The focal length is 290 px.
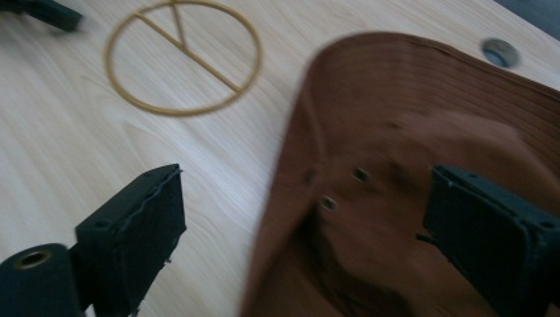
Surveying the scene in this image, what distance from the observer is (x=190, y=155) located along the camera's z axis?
0.26 metres

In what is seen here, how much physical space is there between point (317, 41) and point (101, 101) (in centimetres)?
24.0

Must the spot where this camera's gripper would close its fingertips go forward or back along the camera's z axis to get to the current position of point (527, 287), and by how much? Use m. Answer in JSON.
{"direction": "back", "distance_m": 0.053}

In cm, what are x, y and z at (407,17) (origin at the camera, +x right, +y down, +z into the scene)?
(16.5, -18.2, 36.9)

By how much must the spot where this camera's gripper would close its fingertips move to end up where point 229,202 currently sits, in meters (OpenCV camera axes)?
(-0.052, 0.032, 0.134)

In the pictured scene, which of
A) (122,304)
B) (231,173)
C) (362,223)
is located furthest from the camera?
(231,173)

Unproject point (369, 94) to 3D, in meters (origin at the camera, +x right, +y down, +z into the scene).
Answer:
(0.087, -0.062, 0.277)

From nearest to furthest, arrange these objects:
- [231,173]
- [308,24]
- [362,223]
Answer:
[362,223], [231,173], [308,24]

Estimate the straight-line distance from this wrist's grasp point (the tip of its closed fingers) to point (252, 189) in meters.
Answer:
0.15

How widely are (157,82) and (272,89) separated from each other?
117 millimetres

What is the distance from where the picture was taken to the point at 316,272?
21.3 centimetres

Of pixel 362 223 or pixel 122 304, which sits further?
pixel 362 223

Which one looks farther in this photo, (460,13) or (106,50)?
(460,13)

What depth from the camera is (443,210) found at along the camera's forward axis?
84mm

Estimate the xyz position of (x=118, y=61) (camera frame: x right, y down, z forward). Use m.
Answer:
(-0.168, -0.101, 0.297)

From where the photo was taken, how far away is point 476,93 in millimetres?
280

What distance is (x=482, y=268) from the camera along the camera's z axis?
71 mm

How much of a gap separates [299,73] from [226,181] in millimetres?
145

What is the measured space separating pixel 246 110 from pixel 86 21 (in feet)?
0.69

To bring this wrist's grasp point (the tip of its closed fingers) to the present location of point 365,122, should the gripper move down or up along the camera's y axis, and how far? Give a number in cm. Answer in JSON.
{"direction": "up", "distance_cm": 4.0}

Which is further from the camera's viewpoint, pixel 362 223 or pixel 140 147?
pixel 140 147

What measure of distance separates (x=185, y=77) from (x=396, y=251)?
0.25 metres

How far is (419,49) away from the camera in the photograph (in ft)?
0.93

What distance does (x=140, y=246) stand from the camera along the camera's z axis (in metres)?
0.07

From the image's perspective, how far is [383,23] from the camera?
1.184 feet

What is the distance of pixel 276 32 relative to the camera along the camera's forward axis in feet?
1.10

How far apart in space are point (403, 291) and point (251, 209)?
0.13 metres
